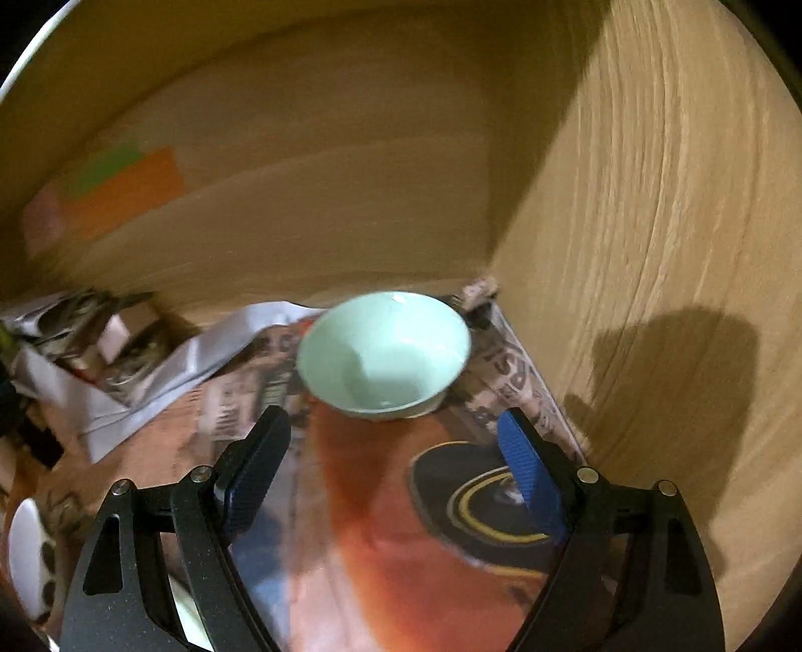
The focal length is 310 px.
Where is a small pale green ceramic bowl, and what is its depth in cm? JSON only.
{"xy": [384, 354], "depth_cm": 31.0}
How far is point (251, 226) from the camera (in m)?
0.30
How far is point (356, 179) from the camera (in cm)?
28.0
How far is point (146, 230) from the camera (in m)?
0.27
